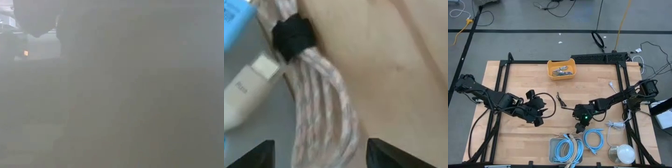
Estimate the distance between the camera and the spot at x=278, y=138. Answer in centimetres.

14.9 cm

What's the camera depth reading for the spot at x=361, y=101, in centimetres?

14.3 cm

how far away is the spot at x=408, y=64 from the camera in this shot
Answer in centimetres.

12.4 cm

